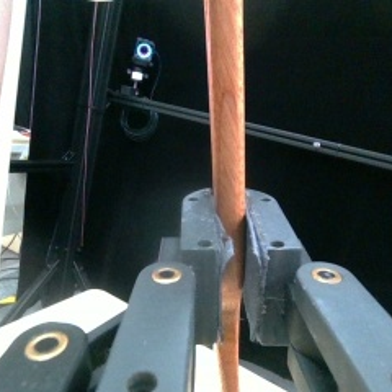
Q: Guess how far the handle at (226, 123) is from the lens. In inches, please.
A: ~3.5 in.
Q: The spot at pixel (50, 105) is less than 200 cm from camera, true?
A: Yes.
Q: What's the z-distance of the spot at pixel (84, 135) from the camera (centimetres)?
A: ~137.4 cm.
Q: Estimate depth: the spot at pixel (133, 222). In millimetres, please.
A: ~1523 mm.
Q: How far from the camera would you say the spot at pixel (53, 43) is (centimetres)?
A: ~125.2 cm.
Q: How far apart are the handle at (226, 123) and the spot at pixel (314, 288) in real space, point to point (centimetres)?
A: ~4.4 cm.
